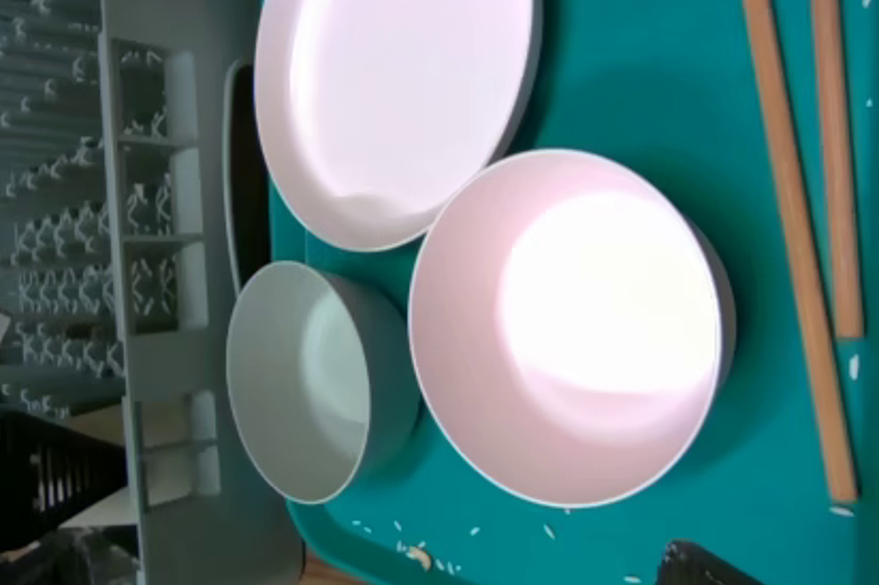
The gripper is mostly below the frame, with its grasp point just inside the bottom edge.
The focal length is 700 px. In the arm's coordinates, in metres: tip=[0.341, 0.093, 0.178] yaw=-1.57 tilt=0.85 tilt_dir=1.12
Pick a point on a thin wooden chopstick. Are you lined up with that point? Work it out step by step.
Thin wooden chopstick: pixel (837, 455)
Where the gripper would land if lowered vertically: (780, 394)
Offset right in the image: about 0.017 m
Offset up in the image: about -0.015 m
Image right, in the arm's axes = (cos(yaw), sin(yaw)) = (cos(-1.57), sin(-1.57)) = (0.001, -1.000)
Image up, in the arm's axes = (-sin(yaw), cos(yaw)) = (1.000, 0.001)
Move = offset right * image right + offset up * image up = 0.017 * (0.001, -1.000) + (-0.015) * (1.000, 0.001) = (-0.015, -0.017) m
New position = tip + move = (0.341, 0.093) + (-0.015, -0.017) = (0.326, 0.076) m
Distance to move = sqrt((-0.015)^2 + (-0.017)^2) = 0.023 m
Lined up (within 0.02 m)? 0.023 >= 0.02, so no
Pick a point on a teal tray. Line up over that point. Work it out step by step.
Teal tray: pixel (643, 97)
Where the gripper would land if lowered vertically: (780, 394)
Offset right in the image: about -0.051 m
Offset up in the image: about 0.101 m
Image right, in the arm's axes = (cos(yaw), sin(yaw)) = (cos(-1.57), sin(-1.57)) = (0.001, -1.000)
Image up, in the arm's axes = (-sin(yaw), cos(yaw)) = (1.000, 0.001)
Move = offset right * image right + offset up * image up = -0.051 * (0.001, -1.000) + 0.101 * (1.000, 0.001) = (0.101, 0.051) m
New position = tip + move = (0.341, 0.093) + (0.101, 0.051) = (0.442, 0.144) m
Distance to move = sqrt(0.101^2 + 0.051^2) = 0.113 m
Lined up to begin with (within 0.02 m)? 0.113 >= 0.02, so no
